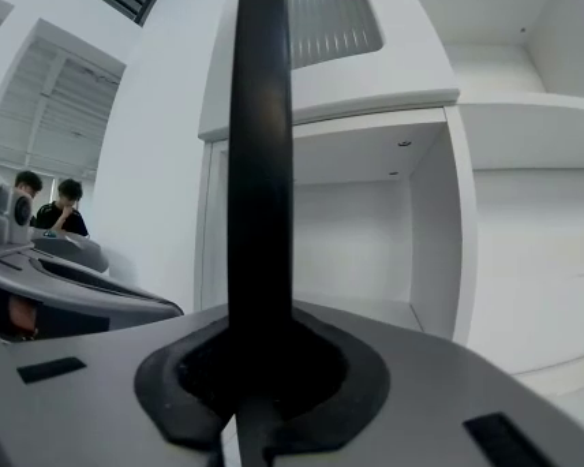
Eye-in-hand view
* **estimated depth of pixel (96, 238):** 91.4 cm
* **real distance pixel (172, 234) to pixel (410, 216):** 69.3 cm
* **distance from camera to pixel (341, 299):** 40.1 cm
